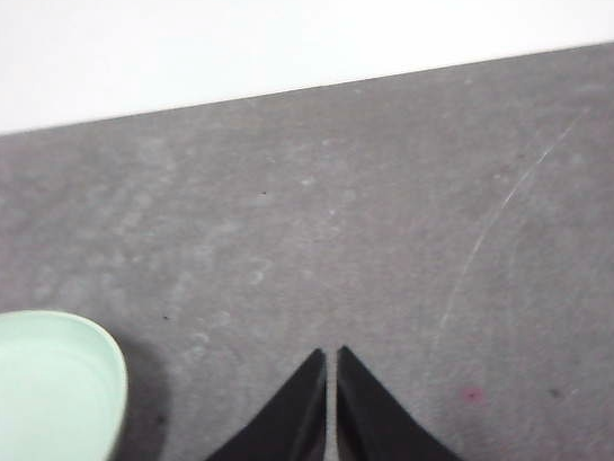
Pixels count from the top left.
Operator: How far does the surface at column 509, row 188 sit from the surface at column 147, row 139, in mm?
Robot: 437 millimeters
Operator: If I'm looking through this camera, how far away is the surface at column 509, row 188, in mm?
Robot: 395 millimeters
Operator: Work out which of the surface at column 147, row 139 and the surface at column 104, row 349 is closer to the camera.
Robot: the surface at column 104, row 349
